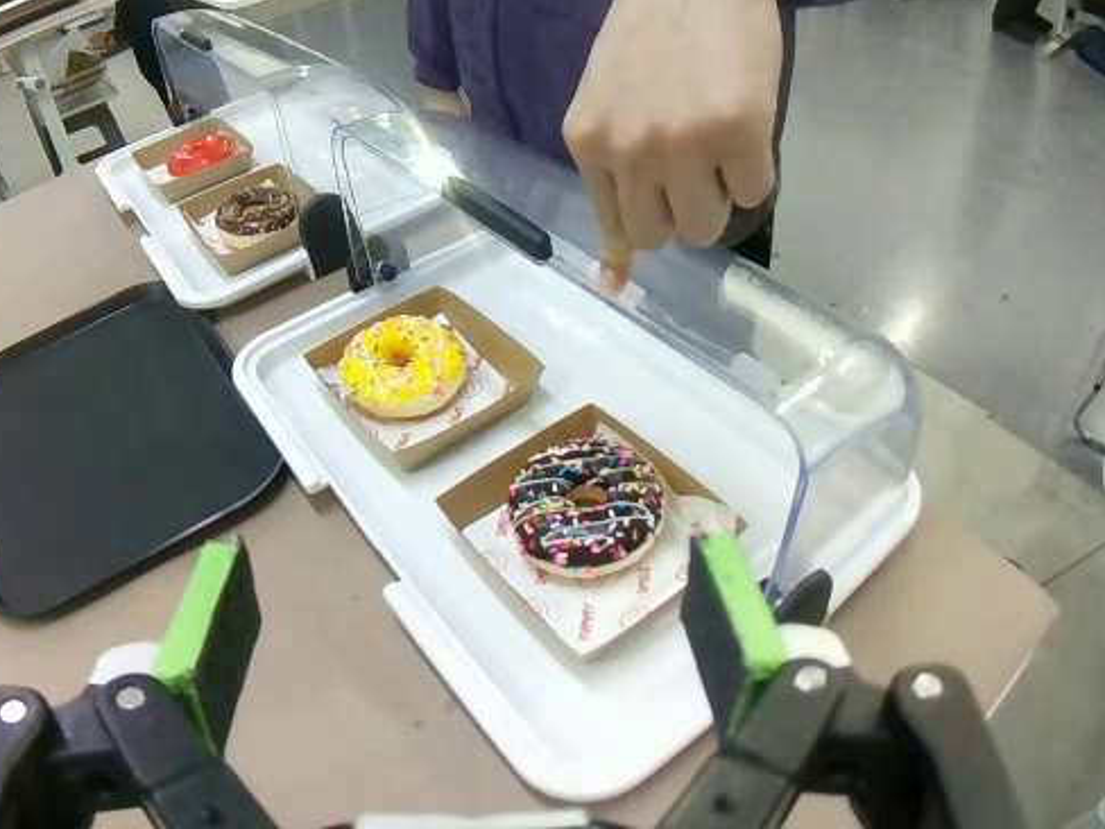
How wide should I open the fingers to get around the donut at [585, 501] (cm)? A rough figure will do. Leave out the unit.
9
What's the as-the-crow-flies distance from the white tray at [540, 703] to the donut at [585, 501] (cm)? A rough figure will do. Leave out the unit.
12
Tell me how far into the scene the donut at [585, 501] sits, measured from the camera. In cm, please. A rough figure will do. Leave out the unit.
46
